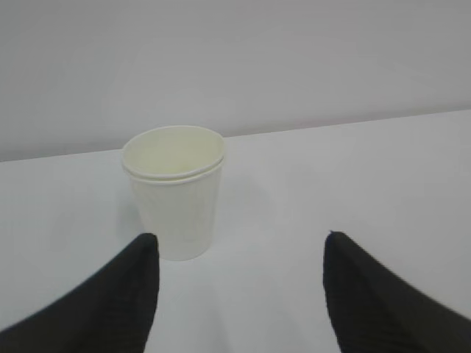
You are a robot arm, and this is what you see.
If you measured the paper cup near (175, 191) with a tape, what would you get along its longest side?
10.6 cm.

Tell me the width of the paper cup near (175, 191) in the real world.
6.0 cm.

